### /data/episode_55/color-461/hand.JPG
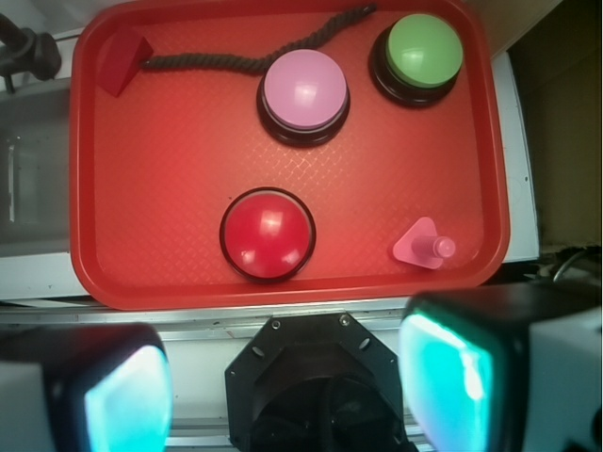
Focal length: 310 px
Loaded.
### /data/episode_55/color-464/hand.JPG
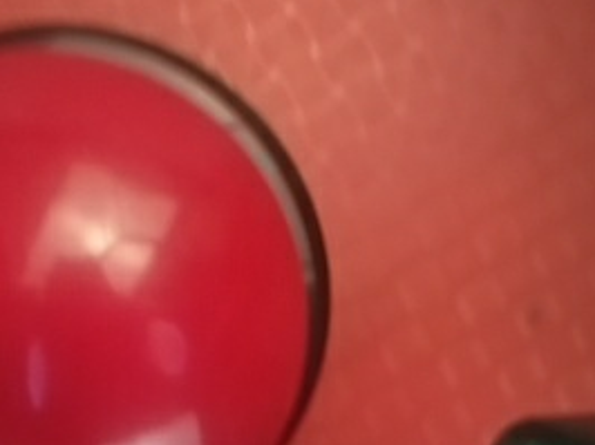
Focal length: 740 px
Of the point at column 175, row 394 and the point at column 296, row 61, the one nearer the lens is the point at column 175, row 394.
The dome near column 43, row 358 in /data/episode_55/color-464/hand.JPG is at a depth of 8.7 cm.
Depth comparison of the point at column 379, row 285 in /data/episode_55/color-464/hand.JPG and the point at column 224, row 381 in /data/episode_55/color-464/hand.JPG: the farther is the point at column 379, row 285 in /data/episode_55/color-464/hand.JPG.
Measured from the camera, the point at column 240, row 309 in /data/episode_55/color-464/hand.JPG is 9.6 cm away.
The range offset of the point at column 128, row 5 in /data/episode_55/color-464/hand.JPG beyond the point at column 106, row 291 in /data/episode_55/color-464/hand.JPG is 3.6 cm.
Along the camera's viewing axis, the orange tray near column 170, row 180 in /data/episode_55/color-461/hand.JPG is 29.1 cm out.
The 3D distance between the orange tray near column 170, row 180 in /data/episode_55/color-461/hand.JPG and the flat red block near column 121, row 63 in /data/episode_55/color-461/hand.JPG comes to 12.6 cm.
